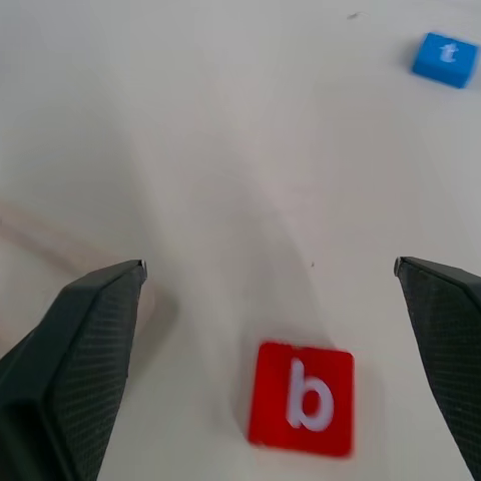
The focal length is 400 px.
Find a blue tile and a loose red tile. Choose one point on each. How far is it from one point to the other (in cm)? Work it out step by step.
Blue tile: at (448, 58), depth ≈ 20.6 cm
Loose red tile: at (304, 397), depth ≈ 12.5 cm
Gap across the image ≈ 16.8 cm
Depth gap = 20.6 - 12.5 = 8.1 cm
Total distance = √(gap across the image² + depth gap²) = √(16.8² + 8.1²) = 18.7 cm
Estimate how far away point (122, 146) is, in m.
0.19
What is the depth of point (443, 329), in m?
0.08
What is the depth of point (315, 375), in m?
0.13
